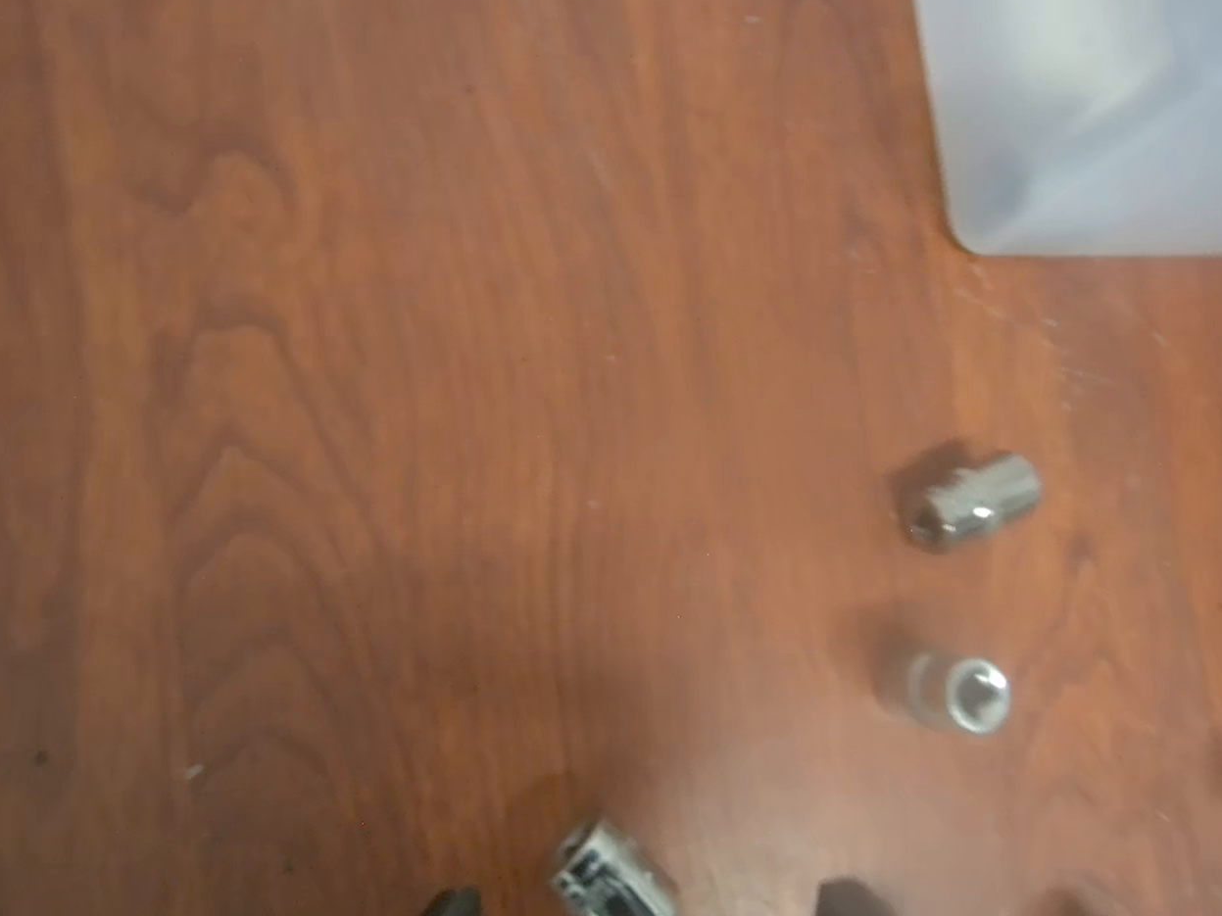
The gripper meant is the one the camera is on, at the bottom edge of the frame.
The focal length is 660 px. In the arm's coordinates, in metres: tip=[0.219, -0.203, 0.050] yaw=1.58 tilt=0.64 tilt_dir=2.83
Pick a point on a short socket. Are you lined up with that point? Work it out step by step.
Short socket: at (979, 498)
Going straight down, the gripper lands at: (625, 845)
Gap right in the image ~ 0.079 m
Gap up in the image ~ 0.062 m
Image right, in the arm's axes = (cos(yaw), sin(yaw)) = (cos(1.58), sin(1.58)) = (-0.009, 1.000)
Image up, in the arm's axes = (-sin(yaw), cos(yaw)) = (-1.000, -0.009)
Move = gap right * image right + gap up * image up = 0.079 * (-0.009, 1.000) + 0.062 * (-1.000, -0.009) = (-0.063, 0.078) m
New position = tip + move = (0.219, -0.203) + (-0.063, 0.078) = (0.156, -0.125) m
Distance to move = sqrt((-0.063)**2 + 0.078**2) = 0.100 m
Lined up (within 0.02 m)? 0.100 >= 0.02, so no
